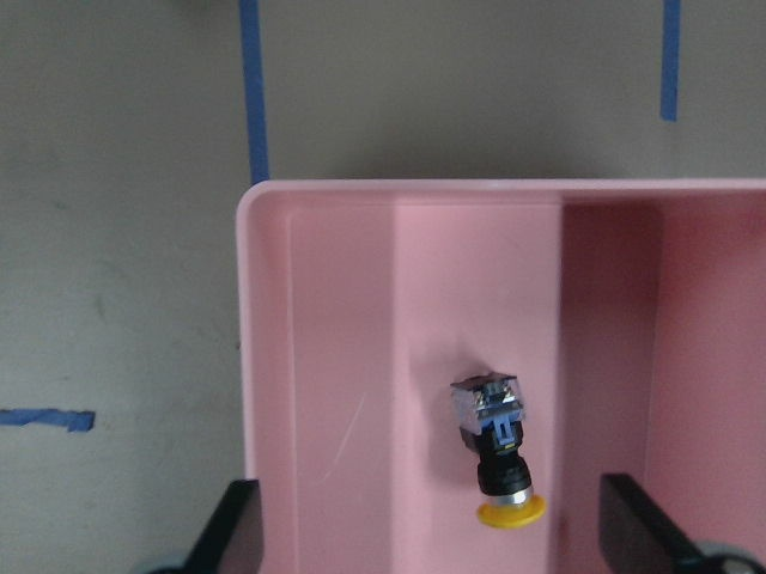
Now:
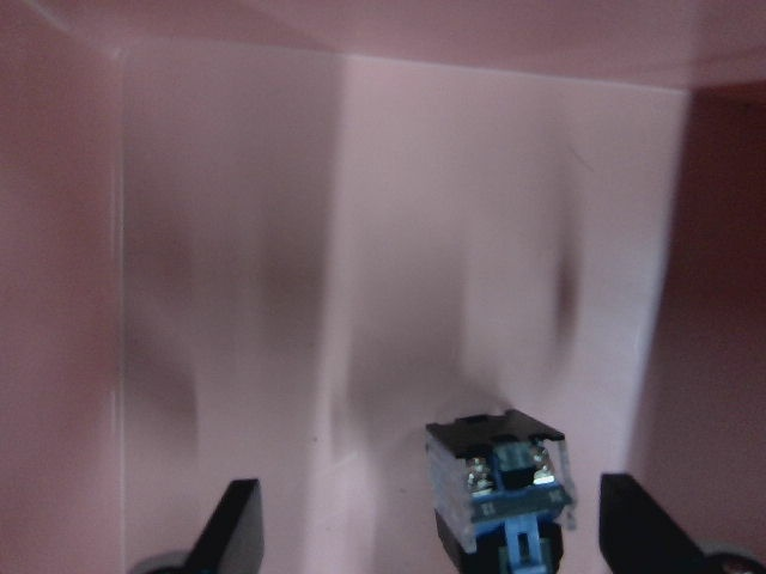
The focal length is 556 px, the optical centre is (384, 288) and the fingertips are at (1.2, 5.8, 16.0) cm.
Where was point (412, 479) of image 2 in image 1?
[445, 413]
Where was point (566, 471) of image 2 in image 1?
[519, 394]
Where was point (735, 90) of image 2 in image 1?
[582, 203]
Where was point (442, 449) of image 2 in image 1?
[460, 391]
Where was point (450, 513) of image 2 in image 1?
[467, 421]
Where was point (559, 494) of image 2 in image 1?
[517, 403]
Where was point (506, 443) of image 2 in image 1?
[490, 383]
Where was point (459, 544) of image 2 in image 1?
[472, 433]
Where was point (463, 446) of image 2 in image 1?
[470, 386]
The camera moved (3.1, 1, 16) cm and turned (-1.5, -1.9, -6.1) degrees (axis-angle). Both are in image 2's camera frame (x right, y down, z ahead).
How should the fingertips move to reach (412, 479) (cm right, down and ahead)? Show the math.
Same point in image 1: (445, 413)
Lens distortion: small
Corrected for the turn = (445, 413) rotated by (1.5, 1.9, 6.1) degrees = (450, 405)
Disparity in y = 405 - 479 = -74 px
Pixels from centre = 405 - 288 = 117 px
Depth = (focal length * move down - pixels from centre * move ahead) / disparity = (556 * 1 - 117 * 16) / (-74) = (556 - 1872) / (-74) = -1316 / (-74) = 17.8 cm
Right of the camera = (x - centre x) * depth / focal length = (412 - 384) * 17.8 / 556 = 0.9 cm
Down from the camera = (y - centre y) * depth / focal length = (479 - 288) * 17.8 / 556 = 6.1 cm
Offset = (right, down, depth) - fingertips = (0.9, 6.1, 17.8) - (1.2, 5.8, 16.0) = (-0.3, 0.3, 1.8) cm
Would closing now pinch that exact spot? no
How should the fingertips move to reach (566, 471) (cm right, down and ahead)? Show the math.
Same point in image 1: (519, 394)
Lens distortion: small
Corrected for the turn = (519, 394) rotated by (1.5, 1.9, 6.1) degrees = (527, 395)
Disparity in y = 395 - 471 = -76 px
Pixels from centre = 395 - 288 = 107 px
Depth = (focal length * move down - pixels from centre * move ahead) / disparity = (556 * 1 - 107 * 16) / (-76) = (556 - 1712) / (-76) = -1156 / (-76) = 15.2 cm
Right of the camera = (x - centre x) * depth / focal length = (566 - 384) * 15.2 / 556 = 5.0 cm
Down from the camera = (y - centre y) * depth / focal length = (471 - 288) * 15.2 / 556 = 5.0 cm
Offset = (right, down, depth) - fingertips = (5.0, 5.0, 15.2) - (1.2, 5.8, 16.0) = (3.8, -0.8, -0.8) cm
Would closing now pinch that exact spot? maybe
